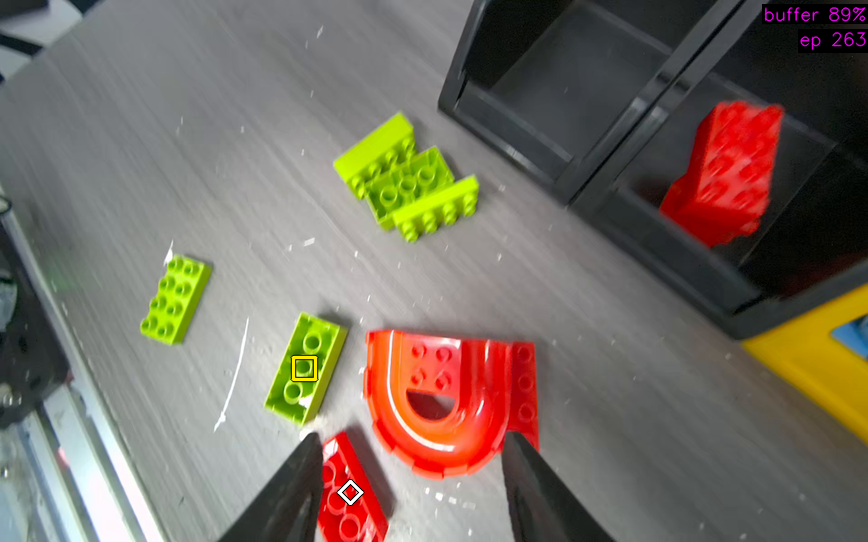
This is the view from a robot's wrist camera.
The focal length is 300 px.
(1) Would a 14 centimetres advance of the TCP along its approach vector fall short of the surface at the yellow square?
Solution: no
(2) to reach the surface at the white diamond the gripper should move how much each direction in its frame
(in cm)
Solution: left by 5; down by 11; forward by 5
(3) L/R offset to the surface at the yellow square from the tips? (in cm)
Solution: left by 8
